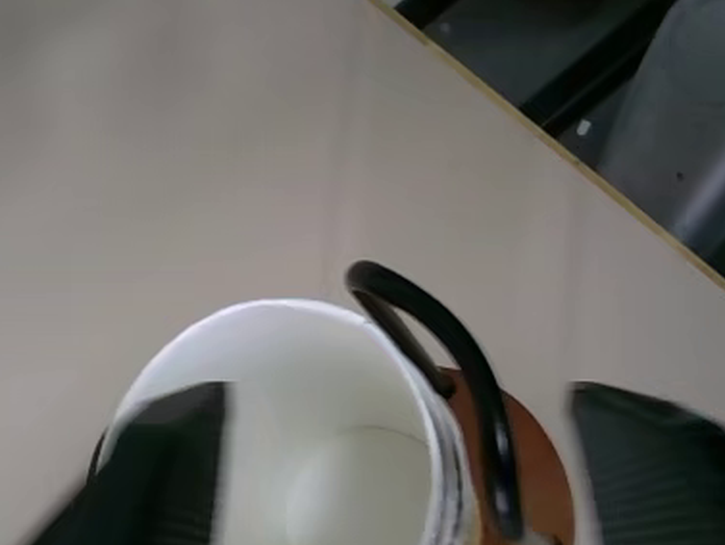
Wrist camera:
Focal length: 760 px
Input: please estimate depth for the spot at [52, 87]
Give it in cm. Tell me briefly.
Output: It's 38.4 cm away.
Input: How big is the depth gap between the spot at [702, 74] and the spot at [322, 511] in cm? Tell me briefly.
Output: The spot at [702, 74] is farther by 15.7 cm.
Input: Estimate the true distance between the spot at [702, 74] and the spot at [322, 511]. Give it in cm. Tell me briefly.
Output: Somewhere around 30.0 cm.
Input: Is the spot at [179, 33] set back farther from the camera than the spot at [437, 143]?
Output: yep
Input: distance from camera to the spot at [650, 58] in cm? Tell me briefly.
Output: 43.3 cm or so.
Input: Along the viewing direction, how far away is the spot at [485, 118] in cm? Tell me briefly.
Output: I'd estimate 30.8 cm.
